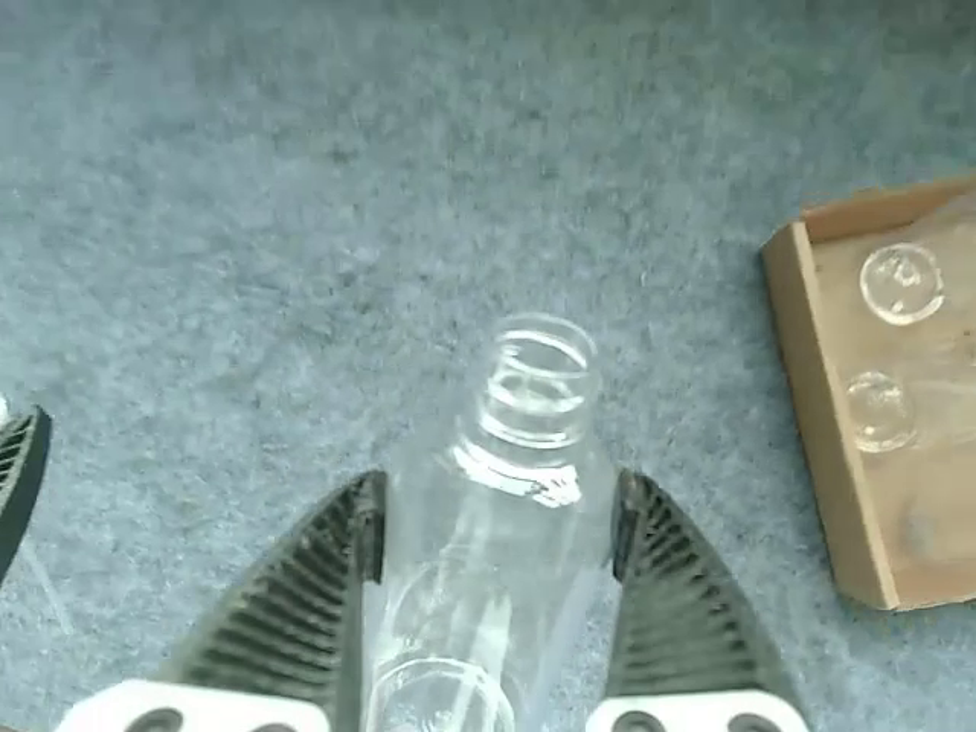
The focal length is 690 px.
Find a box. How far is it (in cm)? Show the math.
Location: (895, 510)
Edges: (869, 191), (869, 604)
Size in pixels = 604 - 191 = 413 px
Actual size: about 16.0 cm
Depth = focal length * actual size / size in pixels = 690 * 16.0 / 413 = 26.7 cm
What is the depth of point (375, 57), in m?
0.32
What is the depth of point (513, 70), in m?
0.32
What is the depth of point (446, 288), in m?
0.31
